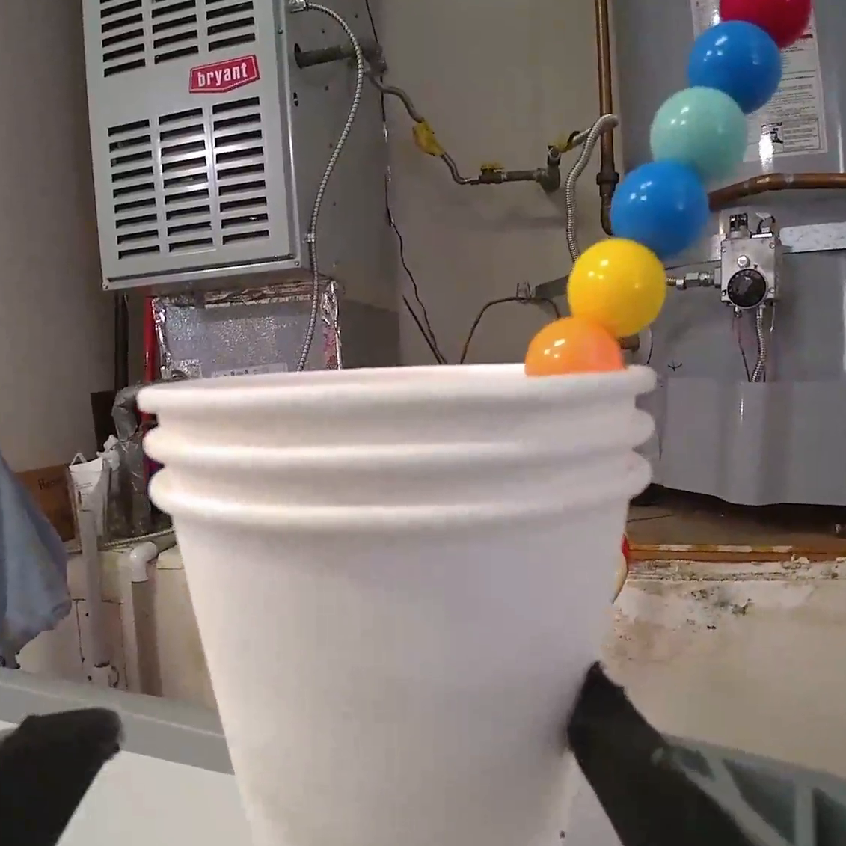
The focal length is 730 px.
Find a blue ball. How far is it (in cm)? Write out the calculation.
Position in the image: (660, 201)
Opposite edges: (642, 244), (683, 164)
Size in pixels = sqrt((683 - 642)**2 + (244 - 164)**2) = 90 px
Real size ~ 1.6 cm
Distance = focal length * real size / size in pixels = 730 * 1.6 / 90 = 13.0 cm
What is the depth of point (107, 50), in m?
1.105
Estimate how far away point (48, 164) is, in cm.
144.6
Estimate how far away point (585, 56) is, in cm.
153.7
